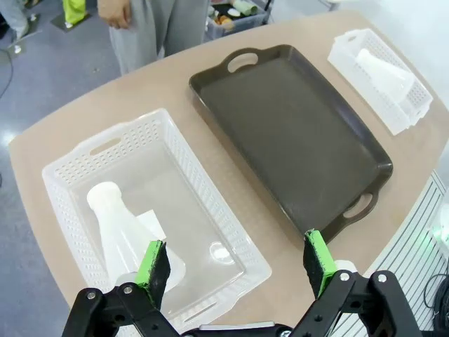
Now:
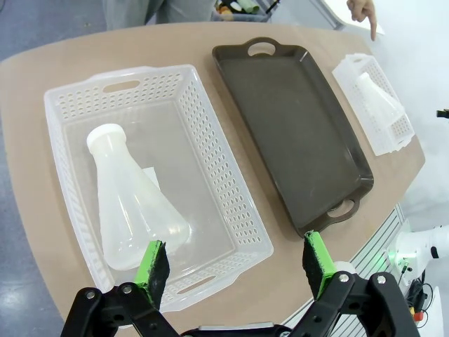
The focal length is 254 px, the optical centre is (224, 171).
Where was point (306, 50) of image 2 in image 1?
[291, 47]
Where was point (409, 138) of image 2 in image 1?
[426, 106]
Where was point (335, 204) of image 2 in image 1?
[352, 202]
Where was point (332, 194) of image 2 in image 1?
[347, 191]
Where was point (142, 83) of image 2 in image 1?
[123, 137]
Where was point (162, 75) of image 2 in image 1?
[138, 126]
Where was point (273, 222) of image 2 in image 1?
[282, 236]
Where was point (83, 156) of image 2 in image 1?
[92, 212]
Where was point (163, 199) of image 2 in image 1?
hidden
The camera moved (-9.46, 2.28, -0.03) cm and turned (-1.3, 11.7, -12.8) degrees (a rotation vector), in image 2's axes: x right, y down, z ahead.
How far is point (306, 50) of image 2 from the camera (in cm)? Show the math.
Match in image 1: (291, 47)
Lens distortion: too large to triangulate
Depth ≈ 56.3 cm
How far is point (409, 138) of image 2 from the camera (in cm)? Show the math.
Match in image 1: (426, 106)
Lens distortion: too large to triangulate
Depth ≈ 60.7 cm
